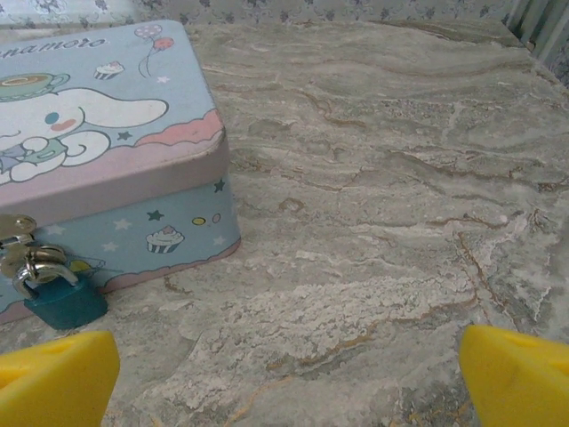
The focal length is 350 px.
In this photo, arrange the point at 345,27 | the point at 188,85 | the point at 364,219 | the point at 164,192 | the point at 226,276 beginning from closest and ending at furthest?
the point at 164,192, the point at 188,85, the point at 226,276, the point at 364,219, the point at 345,27

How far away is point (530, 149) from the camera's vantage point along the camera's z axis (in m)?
0.239

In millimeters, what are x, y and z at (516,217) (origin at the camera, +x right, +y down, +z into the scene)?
(136, 2, 202)

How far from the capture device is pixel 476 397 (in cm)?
8.8

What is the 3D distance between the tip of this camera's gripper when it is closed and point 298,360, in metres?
0.067

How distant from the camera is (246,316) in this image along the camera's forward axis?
0.548 ft

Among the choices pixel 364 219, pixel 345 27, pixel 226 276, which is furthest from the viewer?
pixel 345 27

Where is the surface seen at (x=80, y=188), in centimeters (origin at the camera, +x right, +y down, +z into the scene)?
(-7.3, -0.9, 12.3)

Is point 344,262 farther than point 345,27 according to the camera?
No

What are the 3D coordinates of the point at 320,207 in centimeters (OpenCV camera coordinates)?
(2.1, -0.4, 20.9)

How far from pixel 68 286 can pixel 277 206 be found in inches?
4.50

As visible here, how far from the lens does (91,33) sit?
7.65 inches

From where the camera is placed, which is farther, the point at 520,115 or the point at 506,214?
the point at 520,115

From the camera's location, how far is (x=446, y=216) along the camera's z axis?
8.02 inches

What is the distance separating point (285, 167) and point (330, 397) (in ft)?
0.459

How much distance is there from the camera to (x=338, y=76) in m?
0.305

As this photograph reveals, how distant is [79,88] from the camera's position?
15.8 centimetres

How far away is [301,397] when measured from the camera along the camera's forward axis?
14.4cm

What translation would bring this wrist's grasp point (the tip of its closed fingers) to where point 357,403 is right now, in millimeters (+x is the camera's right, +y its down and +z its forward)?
(29, 43, 49)

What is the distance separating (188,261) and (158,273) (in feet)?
0.056

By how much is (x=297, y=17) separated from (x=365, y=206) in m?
0.286

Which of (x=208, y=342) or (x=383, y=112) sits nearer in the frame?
(x=208, y=342)

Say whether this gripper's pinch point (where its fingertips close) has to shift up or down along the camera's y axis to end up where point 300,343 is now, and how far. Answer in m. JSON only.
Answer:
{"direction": "down", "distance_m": 0.024}

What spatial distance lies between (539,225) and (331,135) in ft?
0.461

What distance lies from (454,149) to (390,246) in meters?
0.101

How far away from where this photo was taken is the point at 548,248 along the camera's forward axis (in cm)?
18.8

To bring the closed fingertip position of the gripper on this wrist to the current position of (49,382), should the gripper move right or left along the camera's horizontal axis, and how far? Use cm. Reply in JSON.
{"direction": "left", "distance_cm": 4.9}
